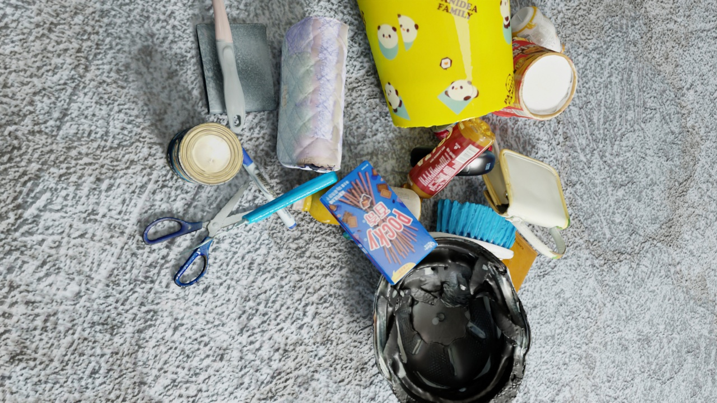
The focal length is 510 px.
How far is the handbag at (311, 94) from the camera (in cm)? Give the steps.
Endpoints: (316, 16), (307, 170)
Actual span ≈ 20.7 cm
Apparent span = sqrt((316 - 307)^2 + (170 - 16)^2) = 154 px
Distance from the camera = focal length * actual span / apparent span = 510 * 20.7 / 154 = 68.6 cm
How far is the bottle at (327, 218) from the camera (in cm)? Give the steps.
Endpoints: (291, 206), (421, 204)
Actual span ≈ 19.2 cm
Apparent span = sqrt((421 - 291)^2 + (206 - 204)^2) = 130 px
Distance from the camera = focal length * actual span / apparent span = 510 * 19.2 / 130 = 75.3 cm
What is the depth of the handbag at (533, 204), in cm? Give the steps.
Endpoints: (483, 175), (564, 253)
Actual span ≈ 19.0 cm
Apparent span = sqrt((564 - 483)^2 + (253 - 175)^2) = 112 px
Distance from the camera = focal length * actual span / apparent span = 510 * 19.0 / 112 = 86.5 cm
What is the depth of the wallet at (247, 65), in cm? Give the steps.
Endpoints: (246, 23), (246, 112)
Actual span ≈ 12.1 cm
Apparent span = 112 - 23 = 89 px
Distance from the camera = focal length * actual span / apparent span = 510 * 12.1 / 89 = 69.3 cm
